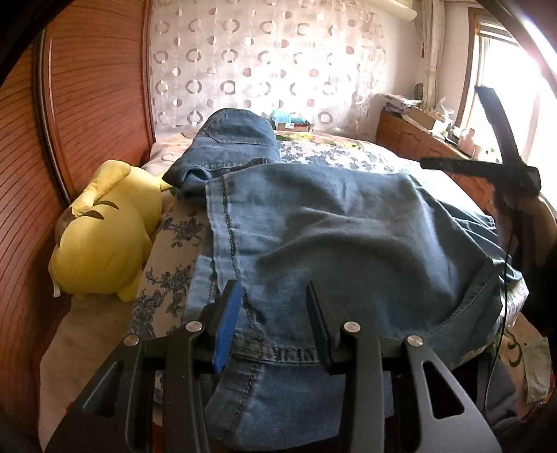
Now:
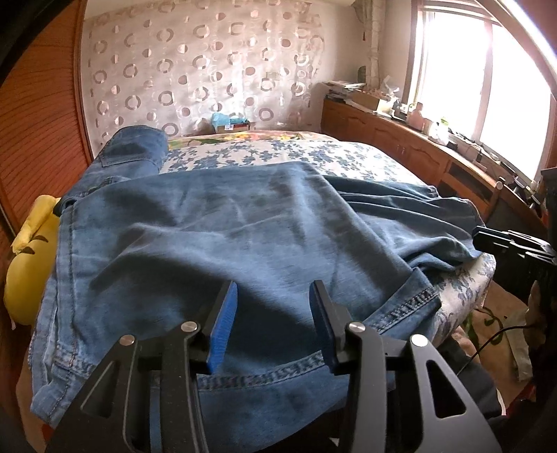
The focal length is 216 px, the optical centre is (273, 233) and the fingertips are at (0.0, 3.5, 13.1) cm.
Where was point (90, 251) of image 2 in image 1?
[253, 228]
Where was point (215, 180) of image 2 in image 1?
[360, 179]
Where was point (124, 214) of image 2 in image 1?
[288, 196]
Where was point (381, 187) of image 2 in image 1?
[460, 212]
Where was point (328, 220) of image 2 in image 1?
[437, 224]
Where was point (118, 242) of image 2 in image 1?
[286, 223]
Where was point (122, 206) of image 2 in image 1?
[286, 188]
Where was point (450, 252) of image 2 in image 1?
[504, 273]
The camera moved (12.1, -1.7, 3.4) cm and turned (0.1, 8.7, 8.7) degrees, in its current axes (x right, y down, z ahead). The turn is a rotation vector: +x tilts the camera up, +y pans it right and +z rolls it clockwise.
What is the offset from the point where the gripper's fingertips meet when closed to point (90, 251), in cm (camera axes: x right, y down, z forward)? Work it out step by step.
In image 1: (253, 228)
Lens distortion: too large to triangulate
Depth ≈ 14.0 cm
Right of the camera ≈ -16.4 cm
Down from the camera ≈ 1.6 cm
From the fingertips = (right, down, depth) - fingertips = (-16.4, 1.6, 14.0) - (0.0, 3.5, 13.1) = (-16.4, -1.9, 0.9) cm
If I closed now, would that point be between the fingertips? no
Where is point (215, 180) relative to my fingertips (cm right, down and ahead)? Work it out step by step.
In image 1: (360, 179)
Lens distortion: too large to triangulate
Depth ≈ 21.6 cm
Right of the camera ≈ -6.1 cm
Down from the camera ≈ -5.6 cm
From the fingertips = (right, down, depth) - fingertips = (-6.1, -5.6, 21.6) - (0.0, 3.5, 13.1) = (-6.1, -9.1, 8.5) cm
If I closed now, would that point be between the fingertips? no
